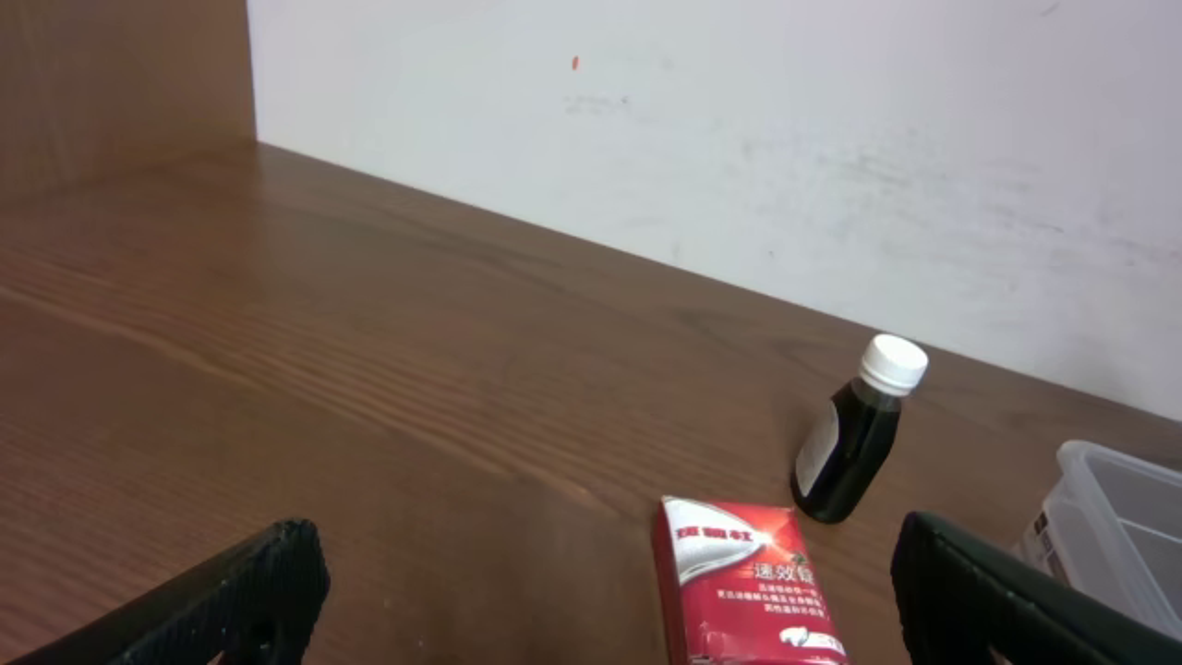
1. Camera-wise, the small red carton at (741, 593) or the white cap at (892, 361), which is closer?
the small red carton
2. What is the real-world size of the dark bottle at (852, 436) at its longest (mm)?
115 millimetres
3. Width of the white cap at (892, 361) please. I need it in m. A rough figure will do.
0.03 metres
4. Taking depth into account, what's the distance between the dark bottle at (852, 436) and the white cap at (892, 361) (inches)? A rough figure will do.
2 inches
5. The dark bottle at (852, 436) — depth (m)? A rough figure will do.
0.33 metres
